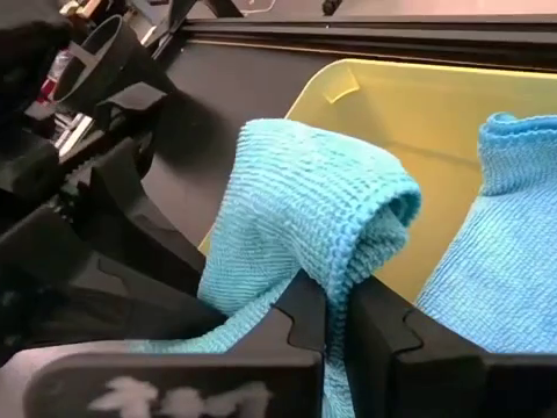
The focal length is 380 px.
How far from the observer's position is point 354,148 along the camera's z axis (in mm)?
105

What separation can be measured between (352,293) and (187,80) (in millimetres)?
444

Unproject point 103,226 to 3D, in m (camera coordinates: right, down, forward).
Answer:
(-0.073, 0.008, 0.160)

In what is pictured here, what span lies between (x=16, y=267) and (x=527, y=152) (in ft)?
0.619

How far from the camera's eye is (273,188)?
0.358ft

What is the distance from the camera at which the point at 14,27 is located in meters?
0.124

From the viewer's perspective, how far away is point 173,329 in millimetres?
145

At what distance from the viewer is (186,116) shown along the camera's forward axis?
42.2cm

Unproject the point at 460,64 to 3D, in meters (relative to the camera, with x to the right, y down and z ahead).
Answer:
(0.116, -0.092, 0.235)

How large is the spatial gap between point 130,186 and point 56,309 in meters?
0.057

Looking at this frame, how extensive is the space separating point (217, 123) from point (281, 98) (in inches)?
3.05

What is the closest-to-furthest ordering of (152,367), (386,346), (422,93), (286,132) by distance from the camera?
(152,367)
(386,346)
(286,132)
(422,93)

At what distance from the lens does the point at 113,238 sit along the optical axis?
0.528 ft

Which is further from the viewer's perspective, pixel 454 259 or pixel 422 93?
pixel 422 93

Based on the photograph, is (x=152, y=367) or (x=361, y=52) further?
(x=361, y=52)

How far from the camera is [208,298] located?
0.477ft

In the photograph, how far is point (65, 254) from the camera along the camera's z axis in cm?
13.7
